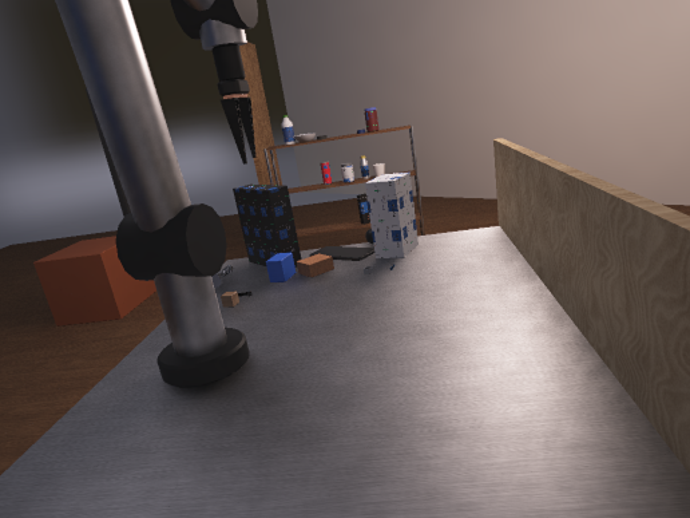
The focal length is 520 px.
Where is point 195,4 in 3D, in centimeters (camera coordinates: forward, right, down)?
(85.5, -24.0, -40.9)

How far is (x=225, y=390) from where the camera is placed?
2.334 feet

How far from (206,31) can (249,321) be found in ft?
1.649

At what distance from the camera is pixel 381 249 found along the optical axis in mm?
1182

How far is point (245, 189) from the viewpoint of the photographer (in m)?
1.239

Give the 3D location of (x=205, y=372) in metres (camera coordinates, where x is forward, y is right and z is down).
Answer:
(0.727, -0.197, 0.161)

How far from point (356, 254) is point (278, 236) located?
7.33 inches

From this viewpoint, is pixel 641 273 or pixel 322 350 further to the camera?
pixel 322 350

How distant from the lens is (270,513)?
472mm

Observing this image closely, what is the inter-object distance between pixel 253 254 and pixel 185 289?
1.943ft

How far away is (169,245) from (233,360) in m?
0.190

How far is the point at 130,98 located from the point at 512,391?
0.576 meters

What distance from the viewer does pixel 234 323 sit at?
3.106 ft

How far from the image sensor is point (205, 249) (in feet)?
2.349

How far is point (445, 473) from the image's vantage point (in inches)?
19.07

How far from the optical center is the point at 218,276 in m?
1.157

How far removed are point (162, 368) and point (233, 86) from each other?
484 mm

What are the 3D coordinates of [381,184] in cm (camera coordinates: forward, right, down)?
(113.1, 8.0, -16.3)

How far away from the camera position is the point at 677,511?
0.399 metres
